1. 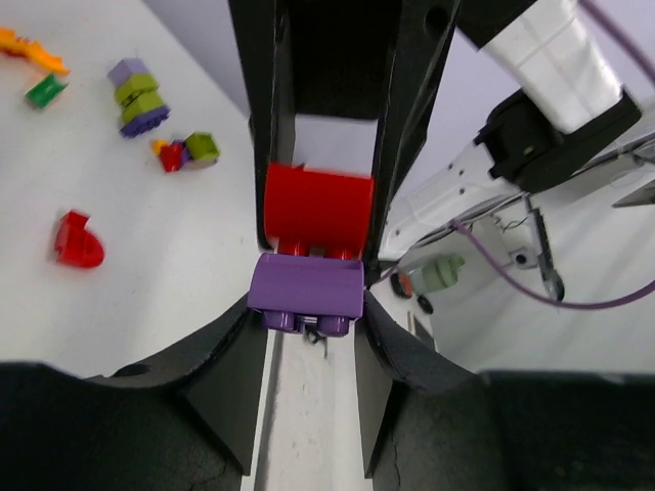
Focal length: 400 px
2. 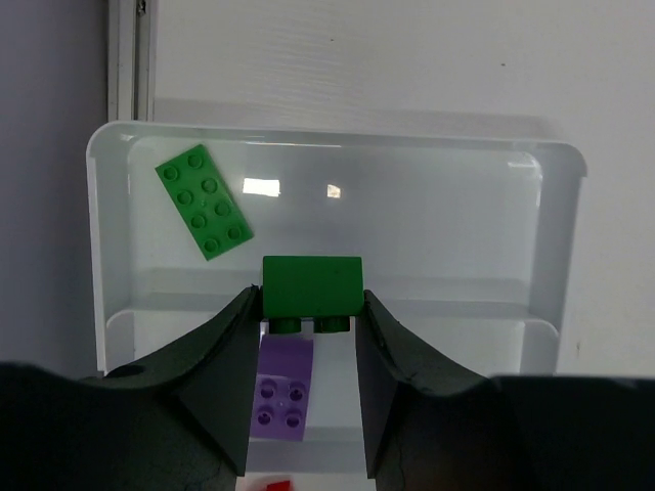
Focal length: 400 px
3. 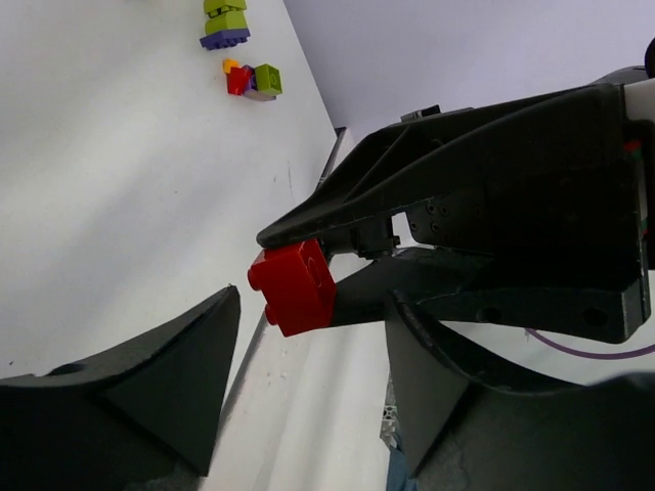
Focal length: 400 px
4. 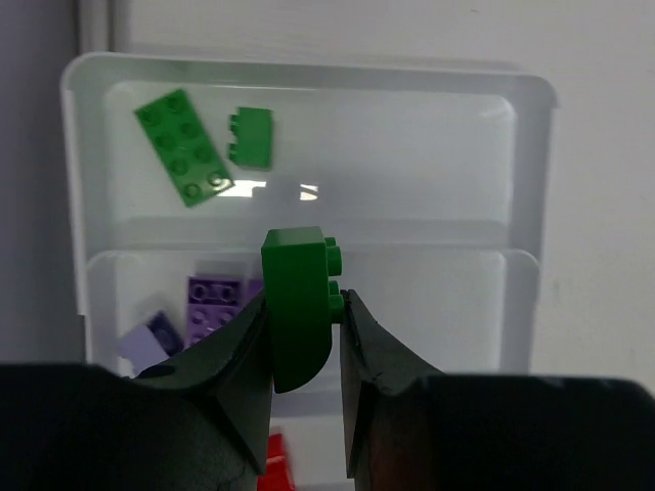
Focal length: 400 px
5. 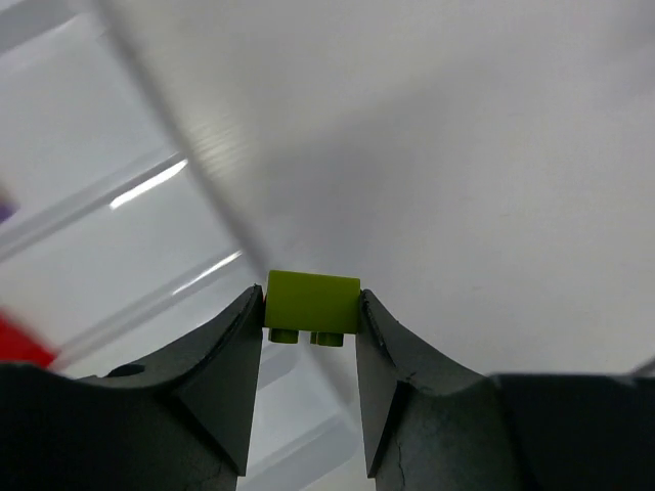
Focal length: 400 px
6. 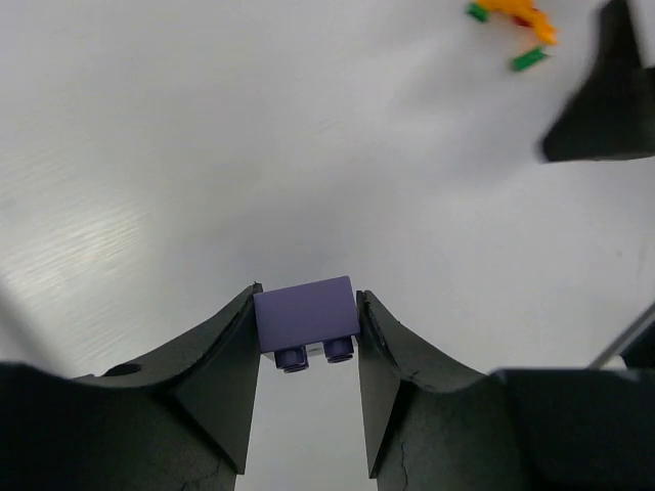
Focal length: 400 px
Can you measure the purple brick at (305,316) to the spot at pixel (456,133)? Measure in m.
0.334
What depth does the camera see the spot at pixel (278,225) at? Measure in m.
0.335
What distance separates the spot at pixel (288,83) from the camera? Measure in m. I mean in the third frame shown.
0.639
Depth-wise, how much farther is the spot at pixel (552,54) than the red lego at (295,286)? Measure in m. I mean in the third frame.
0.510
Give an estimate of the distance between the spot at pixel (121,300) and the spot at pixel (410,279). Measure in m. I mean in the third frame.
0.266
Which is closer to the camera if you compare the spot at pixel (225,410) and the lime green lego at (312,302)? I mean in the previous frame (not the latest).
spot at pixel (225,410)
